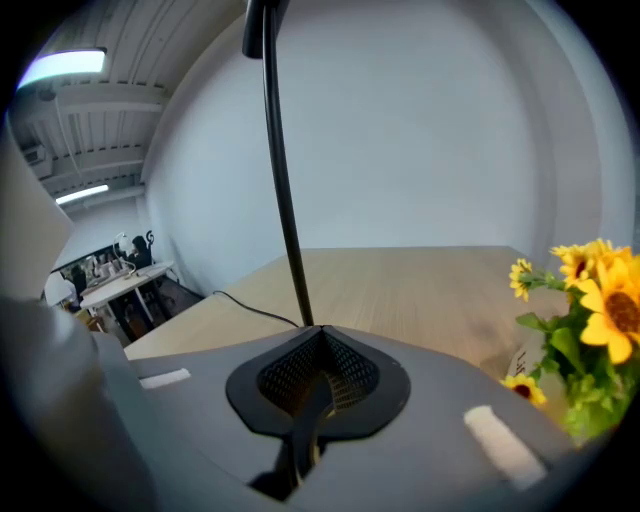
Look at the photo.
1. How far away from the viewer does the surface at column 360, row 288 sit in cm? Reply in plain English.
It's about 32.3 centimetres away.
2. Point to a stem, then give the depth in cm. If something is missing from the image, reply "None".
column 281, row 181, 9.7 centimetres
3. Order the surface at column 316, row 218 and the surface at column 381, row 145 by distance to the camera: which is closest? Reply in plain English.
The surface at column 381, row 145 is nearer the lens.
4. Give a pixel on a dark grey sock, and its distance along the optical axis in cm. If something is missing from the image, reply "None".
None
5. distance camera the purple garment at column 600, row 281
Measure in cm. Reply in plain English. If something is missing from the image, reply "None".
None
